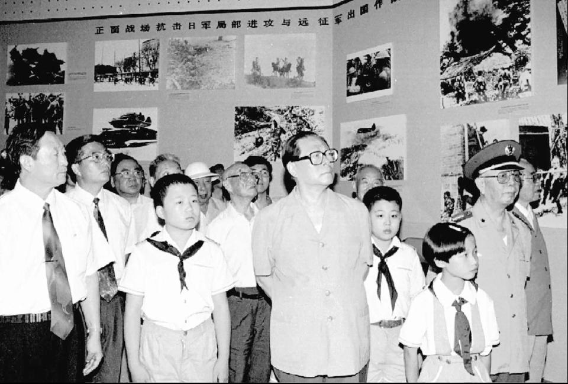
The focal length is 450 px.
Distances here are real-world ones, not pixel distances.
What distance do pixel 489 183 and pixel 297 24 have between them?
346 cm

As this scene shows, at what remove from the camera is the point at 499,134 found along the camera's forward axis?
13.1ft

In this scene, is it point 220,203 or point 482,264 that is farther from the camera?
point 220,203

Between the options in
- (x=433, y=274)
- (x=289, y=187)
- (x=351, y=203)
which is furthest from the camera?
(x=289, y=187)

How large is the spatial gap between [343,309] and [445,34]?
3.24m

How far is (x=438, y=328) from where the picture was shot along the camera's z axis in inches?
95.7

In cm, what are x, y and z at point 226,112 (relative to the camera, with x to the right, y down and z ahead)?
(-71, -99, 568)

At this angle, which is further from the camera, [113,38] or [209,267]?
[113,38]

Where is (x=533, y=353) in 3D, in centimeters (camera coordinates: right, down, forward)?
(197, 128, 359)

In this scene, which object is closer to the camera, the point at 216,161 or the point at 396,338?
the point at 396,338

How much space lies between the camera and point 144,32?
5836 mm

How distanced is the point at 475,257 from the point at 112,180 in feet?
10.8

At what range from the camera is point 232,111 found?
5.66 m

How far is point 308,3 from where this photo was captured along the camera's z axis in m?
5.46

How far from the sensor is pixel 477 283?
2777 millimetres

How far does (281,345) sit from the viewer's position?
7.54ft

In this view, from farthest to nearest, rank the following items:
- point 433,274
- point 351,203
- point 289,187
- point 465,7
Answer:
point 289,187 → point 465,7 → point 433,274 → point 351,203

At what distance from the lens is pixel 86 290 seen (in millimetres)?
2568

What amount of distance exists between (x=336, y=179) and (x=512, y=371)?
3074 mm

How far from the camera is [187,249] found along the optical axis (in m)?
2.69

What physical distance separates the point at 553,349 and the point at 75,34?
6.45 meters

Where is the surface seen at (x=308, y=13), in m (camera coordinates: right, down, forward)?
(0.30, -2.17, 5.51)

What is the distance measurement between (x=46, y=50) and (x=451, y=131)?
5243 mm
